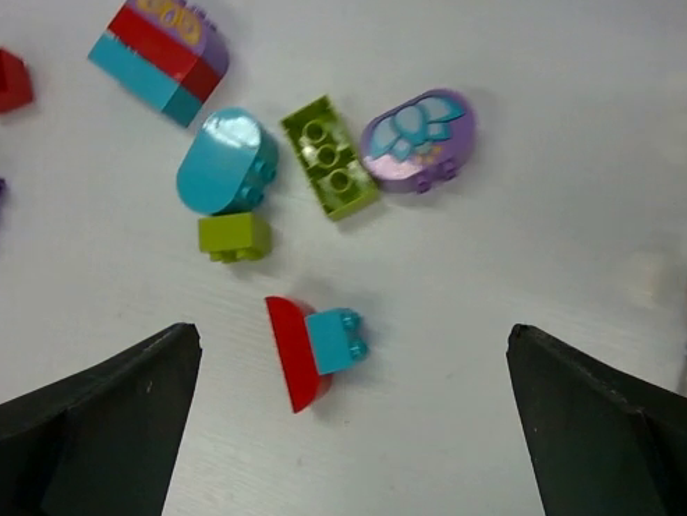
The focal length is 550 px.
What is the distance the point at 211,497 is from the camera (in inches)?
12.62

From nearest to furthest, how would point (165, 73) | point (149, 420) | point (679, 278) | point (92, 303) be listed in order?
point (149, 420)
point (679, 278)
point (165, 73)
point (92, 303)

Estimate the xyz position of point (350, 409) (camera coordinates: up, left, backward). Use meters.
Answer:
(-0.086, -0.004, -0.310)

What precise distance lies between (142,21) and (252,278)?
6.49 inches

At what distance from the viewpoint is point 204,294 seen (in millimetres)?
333

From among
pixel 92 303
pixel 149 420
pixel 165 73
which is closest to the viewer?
pixel 149 420

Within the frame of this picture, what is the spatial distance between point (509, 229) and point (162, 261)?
0.21m

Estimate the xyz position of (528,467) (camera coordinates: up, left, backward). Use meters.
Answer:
(-0.112, -0.099, -0.289)

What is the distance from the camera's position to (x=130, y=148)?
0.35 metres

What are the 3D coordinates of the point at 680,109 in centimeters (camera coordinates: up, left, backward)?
(8.0, -18.3, -29.2)

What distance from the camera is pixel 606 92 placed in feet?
0.98

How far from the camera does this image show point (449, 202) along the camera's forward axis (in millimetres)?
311

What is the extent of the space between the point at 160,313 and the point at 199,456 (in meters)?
0.09

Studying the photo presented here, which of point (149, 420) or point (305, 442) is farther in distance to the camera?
point (305, 442)

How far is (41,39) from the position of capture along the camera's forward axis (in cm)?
37.4

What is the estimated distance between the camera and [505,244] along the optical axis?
0.994 feet

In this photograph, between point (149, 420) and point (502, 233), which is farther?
point (502, 233)

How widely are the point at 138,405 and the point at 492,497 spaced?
23.8cm

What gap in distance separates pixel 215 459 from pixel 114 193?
0.18 metres

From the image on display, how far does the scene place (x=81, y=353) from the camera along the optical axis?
0.34 metres

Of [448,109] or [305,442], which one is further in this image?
[305,442]

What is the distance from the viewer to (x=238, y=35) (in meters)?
0.35

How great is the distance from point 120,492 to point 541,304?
0.803 ft
